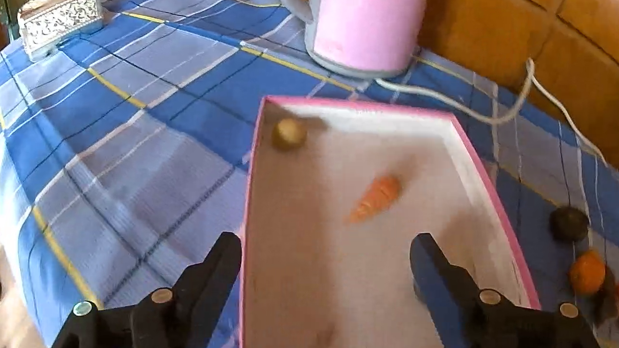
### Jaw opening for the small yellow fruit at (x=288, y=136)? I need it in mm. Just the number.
27

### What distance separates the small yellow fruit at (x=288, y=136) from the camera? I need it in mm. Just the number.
229

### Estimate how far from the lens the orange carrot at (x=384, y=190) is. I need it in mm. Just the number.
207

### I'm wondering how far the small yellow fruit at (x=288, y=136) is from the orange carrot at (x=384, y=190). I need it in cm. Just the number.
8.4

